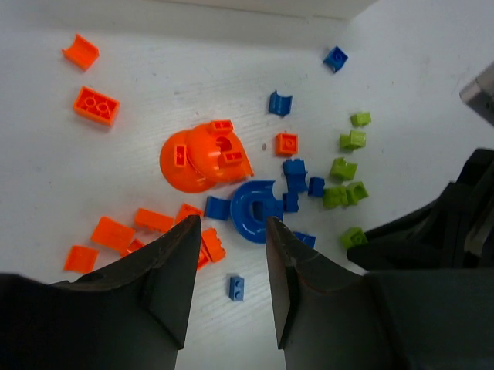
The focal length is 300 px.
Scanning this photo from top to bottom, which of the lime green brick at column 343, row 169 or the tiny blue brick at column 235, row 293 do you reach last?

the tiny blue brick

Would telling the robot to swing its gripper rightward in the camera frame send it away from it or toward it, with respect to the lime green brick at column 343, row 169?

toward it

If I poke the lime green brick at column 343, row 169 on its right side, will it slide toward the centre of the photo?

yes

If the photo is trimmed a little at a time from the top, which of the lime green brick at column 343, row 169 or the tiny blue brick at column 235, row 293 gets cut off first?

the lime green brick

